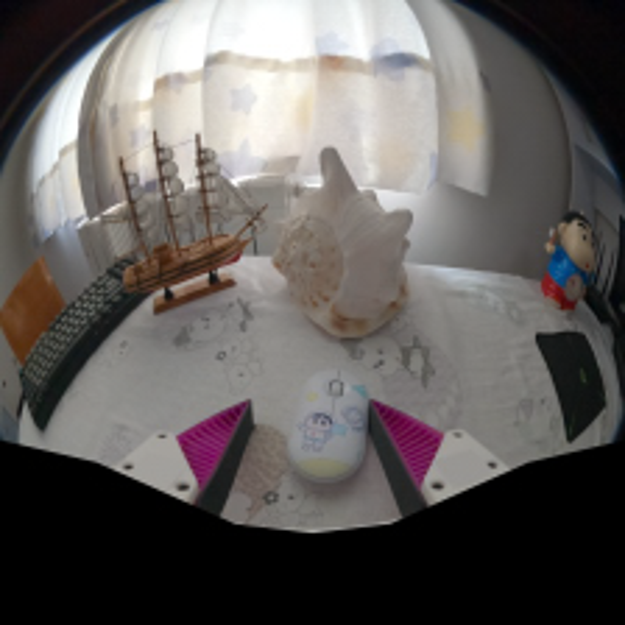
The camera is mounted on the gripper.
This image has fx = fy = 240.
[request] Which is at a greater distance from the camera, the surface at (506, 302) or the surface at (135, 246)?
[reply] The surface at (506, 302)
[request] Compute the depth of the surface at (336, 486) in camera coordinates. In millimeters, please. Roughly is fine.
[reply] 150 mm
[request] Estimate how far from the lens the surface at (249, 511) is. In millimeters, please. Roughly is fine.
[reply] 130 mm
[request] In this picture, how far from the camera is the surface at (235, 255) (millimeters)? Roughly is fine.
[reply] 332 mm
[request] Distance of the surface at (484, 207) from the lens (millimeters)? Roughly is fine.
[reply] 517 mm
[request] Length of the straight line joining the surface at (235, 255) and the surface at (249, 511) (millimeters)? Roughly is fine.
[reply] 313 mm
